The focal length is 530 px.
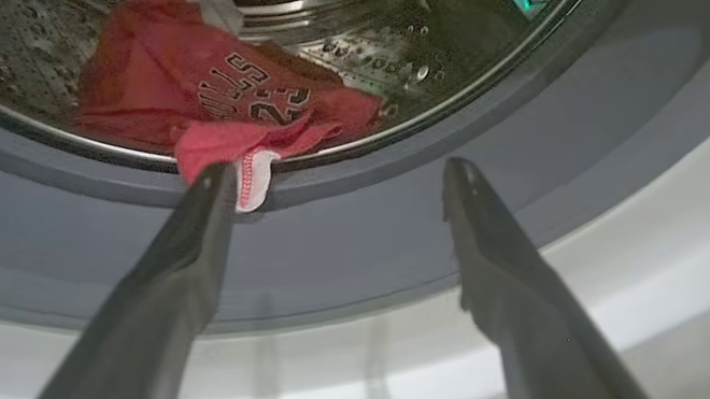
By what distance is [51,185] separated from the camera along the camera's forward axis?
211mm

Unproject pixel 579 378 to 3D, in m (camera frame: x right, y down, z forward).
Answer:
(0.026, 0.021, 0.066)

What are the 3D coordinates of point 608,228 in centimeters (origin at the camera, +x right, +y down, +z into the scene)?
(9.8, 1.1, 20.9)

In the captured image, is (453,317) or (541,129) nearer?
(541,129)

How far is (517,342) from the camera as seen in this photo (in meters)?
0.07

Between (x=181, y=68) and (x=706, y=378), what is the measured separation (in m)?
0.36

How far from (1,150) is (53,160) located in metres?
0.02

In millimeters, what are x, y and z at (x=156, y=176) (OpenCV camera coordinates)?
(-90, -11, 241)

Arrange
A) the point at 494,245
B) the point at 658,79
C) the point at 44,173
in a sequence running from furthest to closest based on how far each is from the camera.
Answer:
the point at 44,173
the point at 658,79
the point at 494,245

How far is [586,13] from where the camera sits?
19.0 centimetres

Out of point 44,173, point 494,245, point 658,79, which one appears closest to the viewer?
point 494,245

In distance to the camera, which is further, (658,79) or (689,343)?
(689,343)

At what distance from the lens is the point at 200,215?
94mm

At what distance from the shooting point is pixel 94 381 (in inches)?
2.65

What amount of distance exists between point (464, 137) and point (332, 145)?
2.57 inches

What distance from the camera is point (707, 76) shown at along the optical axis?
14.8 cm

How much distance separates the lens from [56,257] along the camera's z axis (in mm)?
196

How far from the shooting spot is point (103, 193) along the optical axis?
0.730 ft

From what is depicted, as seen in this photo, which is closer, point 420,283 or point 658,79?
point 658,79

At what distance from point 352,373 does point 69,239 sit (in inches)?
5.83

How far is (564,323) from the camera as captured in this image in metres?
0.07

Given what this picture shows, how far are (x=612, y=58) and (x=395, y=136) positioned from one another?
10.0 centimetres
